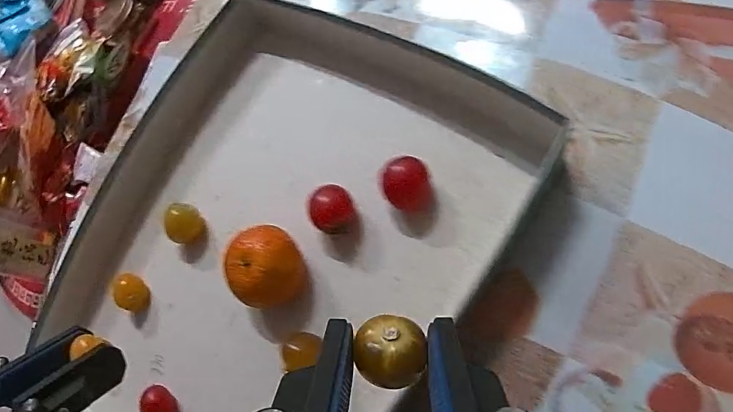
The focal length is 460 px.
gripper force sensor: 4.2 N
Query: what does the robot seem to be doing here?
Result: Picking up or placing small fruit
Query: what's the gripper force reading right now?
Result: The gripper force reads 4.2 N.
Query: Does the orange at (263, 266) measure wider than 0.02 m across? (yes/no)
Result: Yes.
Query: which one is more distant the orange at (263, 266) or the brownish-yellow tomato at (391, 351)
Result: orange
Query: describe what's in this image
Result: A black gripper holds a brownish-yellow tomato at the edge of a shallow pale box with small red and yellow tomatoes and an orange in it, on a patterned tabletop with wrapped sweets at the upper left.
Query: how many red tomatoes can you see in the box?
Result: There are three, one of them cut off at the bottom of the photo.
